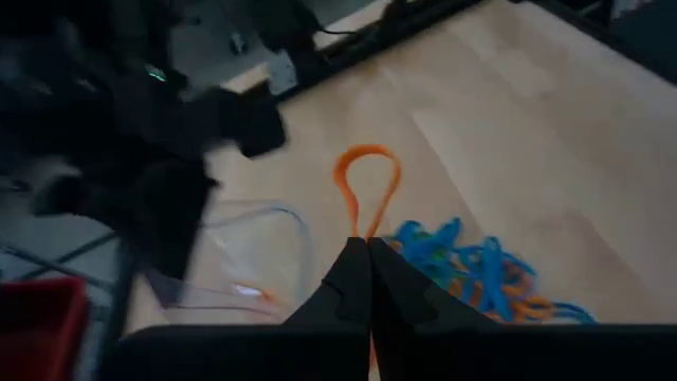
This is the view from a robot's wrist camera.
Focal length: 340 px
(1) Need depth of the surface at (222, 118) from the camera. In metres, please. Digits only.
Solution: 0.159
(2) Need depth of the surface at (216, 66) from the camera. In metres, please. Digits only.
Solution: 2.530
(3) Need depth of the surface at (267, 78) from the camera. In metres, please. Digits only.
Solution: 0.664
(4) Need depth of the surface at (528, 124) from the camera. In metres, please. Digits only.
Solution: 0.400
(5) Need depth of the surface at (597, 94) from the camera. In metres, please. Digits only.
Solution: 0.388
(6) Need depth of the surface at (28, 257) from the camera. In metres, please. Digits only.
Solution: 1.076
